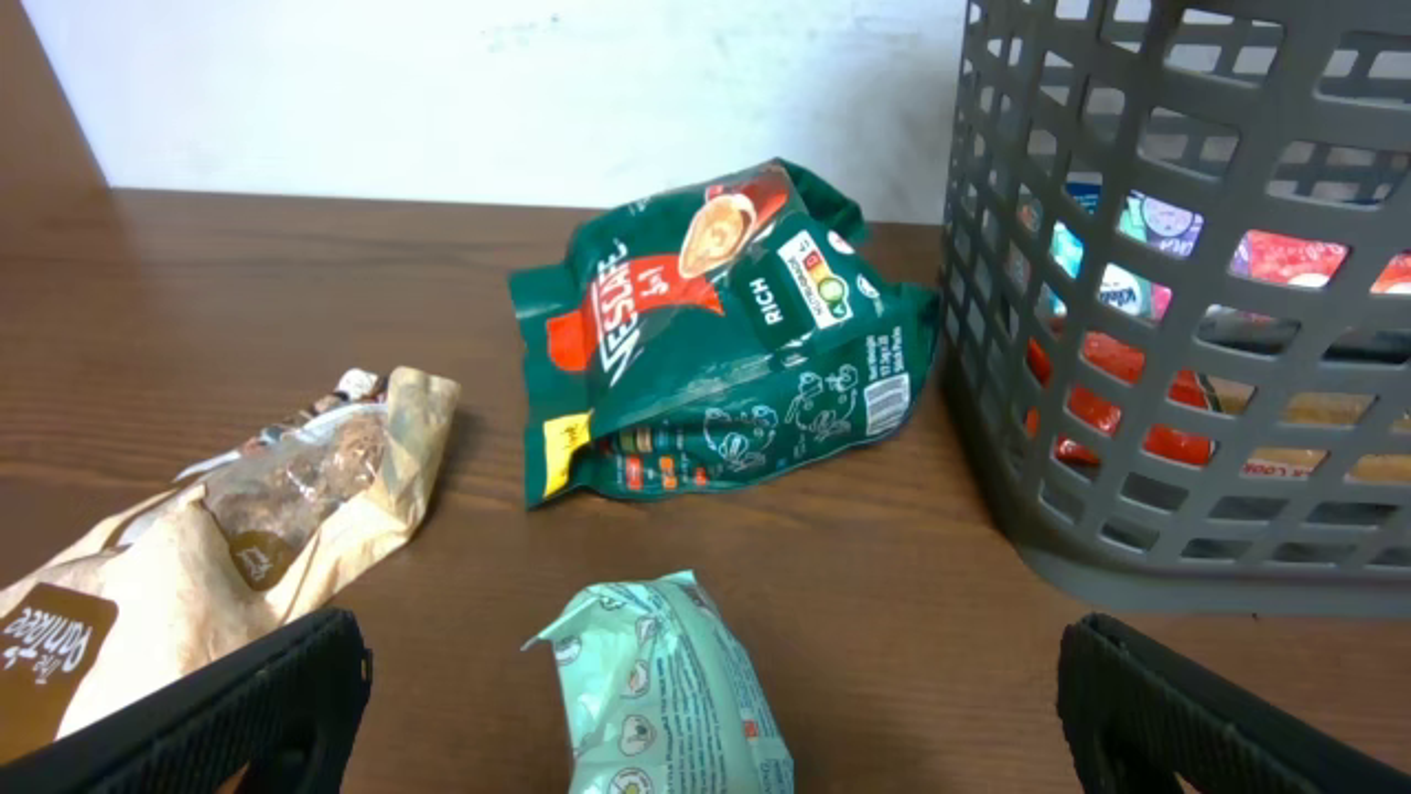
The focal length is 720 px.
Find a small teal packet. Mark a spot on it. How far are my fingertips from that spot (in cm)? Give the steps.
Where the fingertips would meet: pixel (703, 651), depth ≈ 9.5 cm
Small teal packet: pixel (673, 731), depth ≈ 20.1 cm
Ahead = object depth - fingertip depth = 20.1 - 9.5 = 10.6 cm
Right of the fingertips ≈ -0.9 cm
Down from the fingertips ≈ 6.0 cm
Distance = sqrt(ahead^2 + right^2 + down^2) = sqrt(10.6^2 + (-0.9)^2 + 6.0^2) = 12.2 cm
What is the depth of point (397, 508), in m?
0.303
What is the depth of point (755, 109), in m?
0.559
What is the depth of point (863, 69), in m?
0.536
